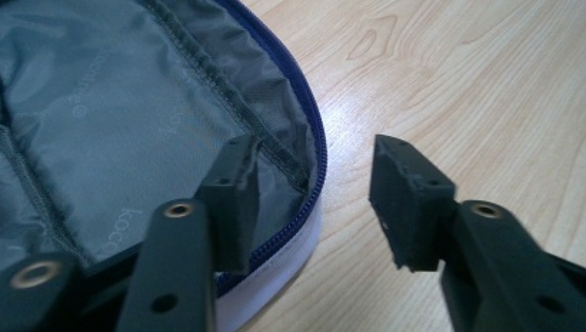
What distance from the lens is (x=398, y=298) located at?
135 millimetres

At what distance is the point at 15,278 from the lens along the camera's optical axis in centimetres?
5.4

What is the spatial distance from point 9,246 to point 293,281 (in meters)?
0.108

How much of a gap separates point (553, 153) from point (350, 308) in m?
0.162

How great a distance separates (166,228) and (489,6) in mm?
289

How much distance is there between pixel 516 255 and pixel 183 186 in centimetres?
12.7

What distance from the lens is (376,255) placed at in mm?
143

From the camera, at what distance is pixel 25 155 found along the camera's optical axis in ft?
0.479

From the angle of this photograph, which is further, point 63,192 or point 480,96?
point 480,96

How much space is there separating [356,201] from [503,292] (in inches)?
4.18

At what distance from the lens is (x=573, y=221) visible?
0.169 meters

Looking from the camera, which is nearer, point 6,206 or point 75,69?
point 6,206

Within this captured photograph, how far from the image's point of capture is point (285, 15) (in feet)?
0.686

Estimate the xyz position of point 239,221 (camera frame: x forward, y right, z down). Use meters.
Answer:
(0.077, -0.013, 0.014)

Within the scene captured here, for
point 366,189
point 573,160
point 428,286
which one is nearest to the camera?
point 428,286

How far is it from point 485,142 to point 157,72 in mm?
196

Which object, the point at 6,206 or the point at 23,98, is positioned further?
the point at 23,98

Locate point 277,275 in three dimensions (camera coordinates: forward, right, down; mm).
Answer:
(127, -6, 45)

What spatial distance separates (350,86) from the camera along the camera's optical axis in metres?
0.190

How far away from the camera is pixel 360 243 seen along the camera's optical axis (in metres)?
0.145

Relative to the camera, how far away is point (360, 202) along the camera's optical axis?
0.157m

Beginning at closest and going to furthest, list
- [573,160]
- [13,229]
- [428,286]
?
[13,229]
[428,286]
[573,160]

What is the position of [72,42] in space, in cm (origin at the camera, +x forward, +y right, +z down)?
(17.7, -12.6, -7.1)
